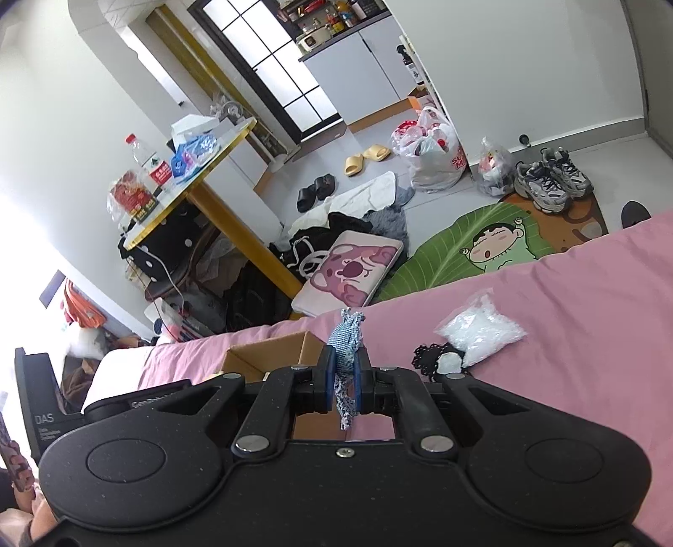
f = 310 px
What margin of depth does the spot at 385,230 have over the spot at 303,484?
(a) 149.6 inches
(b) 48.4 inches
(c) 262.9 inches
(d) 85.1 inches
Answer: (b) 48.4 inches
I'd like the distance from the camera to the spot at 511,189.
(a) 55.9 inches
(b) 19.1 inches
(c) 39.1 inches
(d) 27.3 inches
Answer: (c) 39.1 inches
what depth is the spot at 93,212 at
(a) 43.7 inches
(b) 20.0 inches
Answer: (a) 43.7 inches
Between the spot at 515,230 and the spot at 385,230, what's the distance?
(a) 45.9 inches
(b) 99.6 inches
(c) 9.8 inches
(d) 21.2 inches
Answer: (d) 21.2 inches
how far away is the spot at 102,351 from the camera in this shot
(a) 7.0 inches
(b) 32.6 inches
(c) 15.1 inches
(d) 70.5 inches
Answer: (d) 70.5 inches
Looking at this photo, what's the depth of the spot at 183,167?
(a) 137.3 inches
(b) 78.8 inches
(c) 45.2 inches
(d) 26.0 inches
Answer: (d) 26.0 inches
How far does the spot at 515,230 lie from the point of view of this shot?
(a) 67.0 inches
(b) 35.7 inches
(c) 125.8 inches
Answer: (b) 35.7 inches
